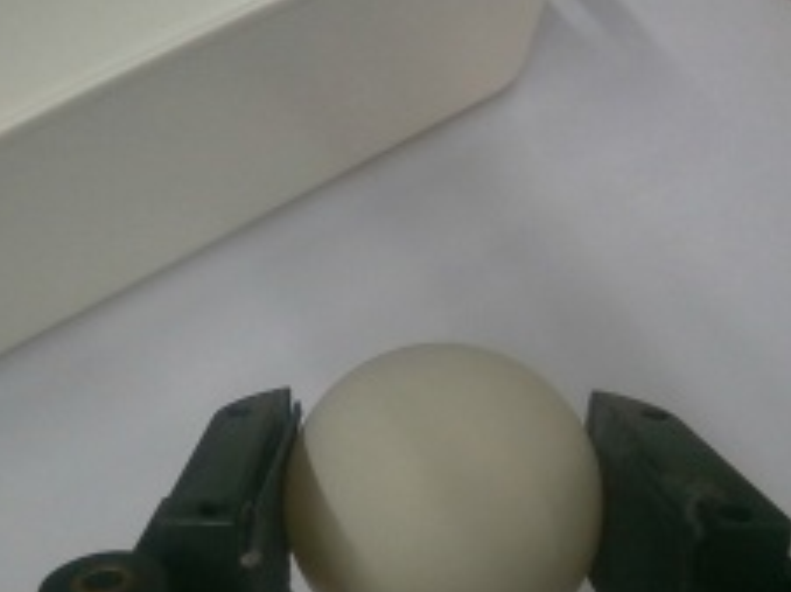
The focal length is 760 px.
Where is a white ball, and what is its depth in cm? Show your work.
Location: (442, 478)
Edges: (288, 500), (600, 500)
Size in pixels = 600 − 288 = 312 px
Physical size ≈ 3.7 cm
Depth = focal length × physical size / size in pixels = 760 × 3.7 / 312 = 9.0 cm
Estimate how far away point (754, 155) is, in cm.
27.6
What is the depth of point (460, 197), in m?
0.271
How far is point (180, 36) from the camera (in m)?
0.174
